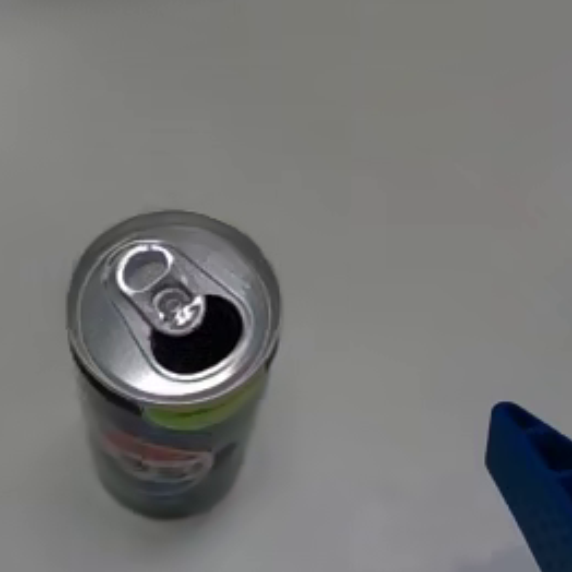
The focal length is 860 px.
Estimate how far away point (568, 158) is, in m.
0.364
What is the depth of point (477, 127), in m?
0.373
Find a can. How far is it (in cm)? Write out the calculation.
Pixel: (175, 348)
Edge pixels: (77, 364), (269, 364)
Span in the image = 269 − 77 = 192 px
Real span ≈ 4.5 cm
Depth = focal length × real span ÷ span in the image = 860 × 4.5 ÷ 192 = 20.2 cm
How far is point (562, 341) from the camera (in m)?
0.318
